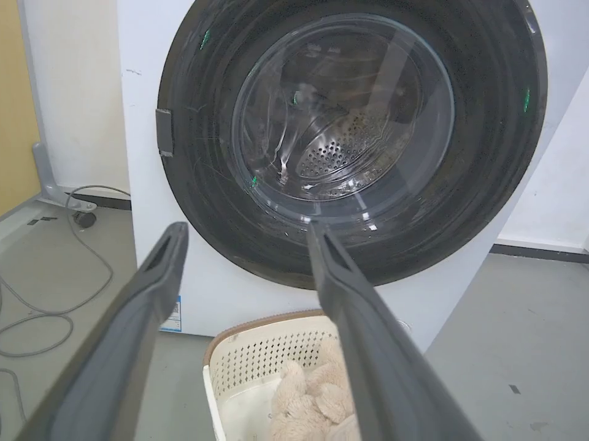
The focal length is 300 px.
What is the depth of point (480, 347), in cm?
72.6
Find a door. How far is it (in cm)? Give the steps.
Pixel: (490, 153)
Edges: (159, 144), (536, 144)
Apparent size = 536 − 159 = 377 px
True size ≈ 48.3 cm
Depth = focal length × true size ÷ apparent size = 300 × 48.3 ÷ 377 = 38.4 cm
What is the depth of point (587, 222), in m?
1.049
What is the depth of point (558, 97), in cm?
37.3
